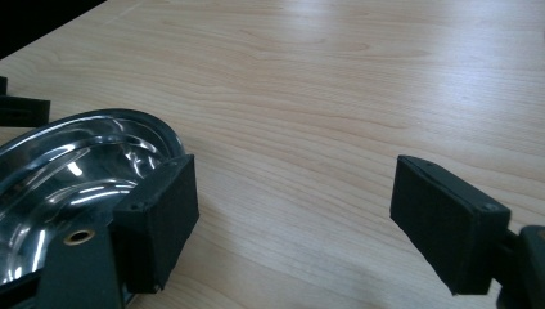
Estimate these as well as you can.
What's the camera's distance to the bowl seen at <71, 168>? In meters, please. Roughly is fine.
From the viewpoint of this photo, the bowl seen at <71, 168> is 0.18 m away.
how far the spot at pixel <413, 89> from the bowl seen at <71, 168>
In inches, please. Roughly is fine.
The distance separating the spot at pixel <413, 89> and the bowl seen at <71, 168> is roughly 10 in.
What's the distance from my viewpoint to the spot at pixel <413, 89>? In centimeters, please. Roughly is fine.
Relative to the camera, the spot at pixel <413, 89> sits at a depth of 21 cm.
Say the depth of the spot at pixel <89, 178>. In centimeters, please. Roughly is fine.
The spot at pixel <89, 178> has a depth from the camera of 18 cm.
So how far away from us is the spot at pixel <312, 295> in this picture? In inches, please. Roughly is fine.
The z-distance from the camera to the spot at pixel <312, 295> is 5 in.
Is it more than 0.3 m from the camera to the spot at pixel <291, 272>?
No
